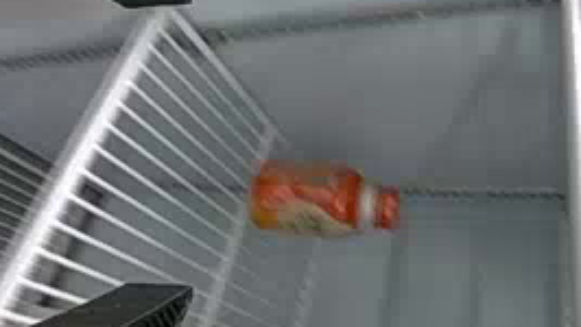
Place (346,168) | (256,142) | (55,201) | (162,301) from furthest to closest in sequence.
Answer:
(256,142) > (346,168) > (55,201) > (162,301)

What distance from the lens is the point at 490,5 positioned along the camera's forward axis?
0.29 metres

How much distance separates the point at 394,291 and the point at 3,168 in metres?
0.56

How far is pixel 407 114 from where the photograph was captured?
0.42 meters

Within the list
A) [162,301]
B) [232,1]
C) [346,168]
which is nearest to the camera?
[162,301]

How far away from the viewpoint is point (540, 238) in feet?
1.60

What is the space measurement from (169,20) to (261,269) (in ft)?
1.06

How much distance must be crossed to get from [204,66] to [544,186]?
1.165ft

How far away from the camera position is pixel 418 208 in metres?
0.57

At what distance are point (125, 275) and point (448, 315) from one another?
1.478 feet

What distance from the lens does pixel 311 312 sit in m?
0.57

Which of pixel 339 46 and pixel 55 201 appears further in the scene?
pixel 339 46

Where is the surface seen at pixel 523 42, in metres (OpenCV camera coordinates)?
(0.162, -0.085, 0.307)

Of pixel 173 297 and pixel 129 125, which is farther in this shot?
pixel 129 125

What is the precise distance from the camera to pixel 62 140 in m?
0.67

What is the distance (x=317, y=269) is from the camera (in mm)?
584

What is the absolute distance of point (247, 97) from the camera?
44.3cm

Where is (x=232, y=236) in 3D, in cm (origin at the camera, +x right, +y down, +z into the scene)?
(-4.9, 6.4, 43.3)

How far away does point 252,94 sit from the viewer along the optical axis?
0.45 metres

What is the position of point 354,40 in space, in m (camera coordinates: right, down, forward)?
(0.049, -0.094, 0.353)

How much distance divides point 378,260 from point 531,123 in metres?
0.26

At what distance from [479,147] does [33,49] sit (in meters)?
0.44

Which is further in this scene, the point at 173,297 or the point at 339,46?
the point at 339,46
